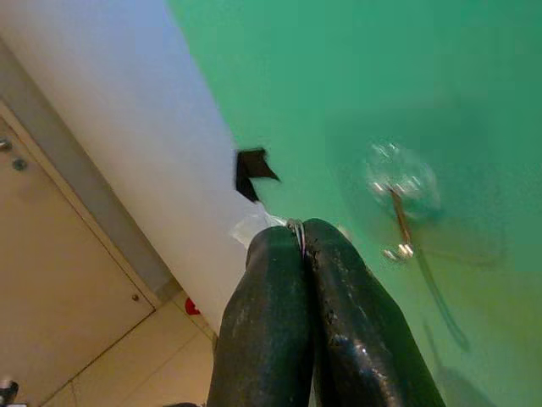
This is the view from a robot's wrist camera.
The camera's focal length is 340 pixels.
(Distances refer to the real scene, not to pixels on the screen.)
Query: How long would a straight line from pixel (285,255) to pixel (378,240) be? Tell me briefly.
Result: Around 76 mm, point to point.
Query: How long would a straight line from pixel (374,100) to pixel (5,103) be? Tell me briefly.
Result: I get 1016 mm.
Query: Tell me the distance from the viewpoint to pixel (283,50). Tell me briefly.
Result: 119 mm.
